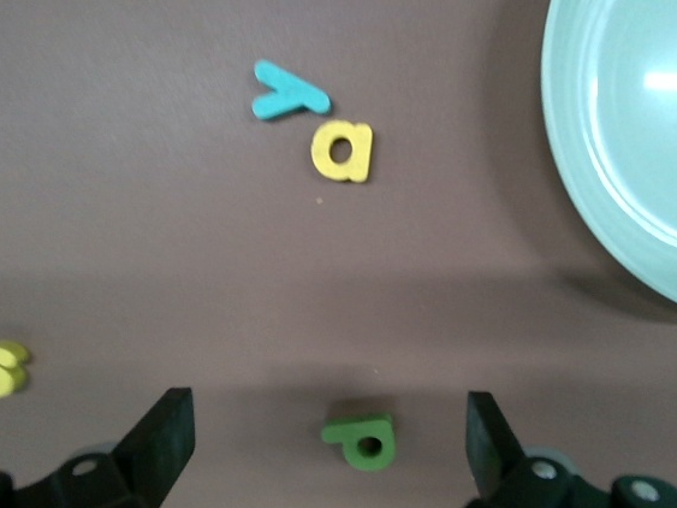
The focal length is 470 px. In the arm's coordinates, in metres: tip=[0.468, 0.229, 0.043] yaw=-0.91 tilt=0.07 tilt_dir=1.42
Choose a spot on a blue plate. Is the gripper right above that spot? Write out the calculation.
Blue plate: at (643, 65)
Going straight down, the gripper lands at: (346, 356)
Gap right in the picture ≈ 0.126 m
Gap up in the picture ≈ 0.125 m
Picture right, in the arm's axes = (cos(yaw), sin(yaw)) = (cos(-0.91), sin(-0.91)) = (0.614, -0.790)
Picture up, in the arm's axes = (-sin(yaw), cos(yaw)) = (0.790, 0.614)
Move = gap right × picture right + gap up × picture up = 0.126 × (0.614, -0.790) + 0.125 × (0.790, 0.614) = (0.176, -0.023) m
Goal = tip + move = (0.468, 0.229) + (0.176, -0.023) = (0.644, 0.206) m
Distance to move = √(0.176² + (-0.023)²) = 0.177 m
Lined up (within 0.02 m)? 0.177 ≥ 0.02, so no
